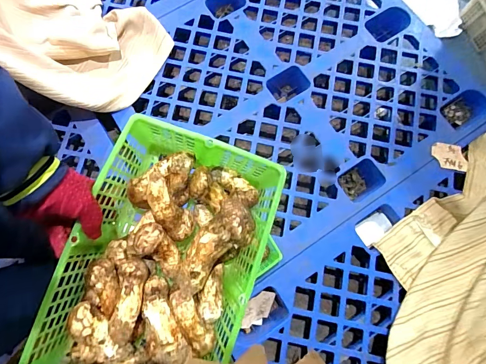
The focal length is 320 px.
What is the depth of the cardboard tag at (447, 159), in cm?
104.5
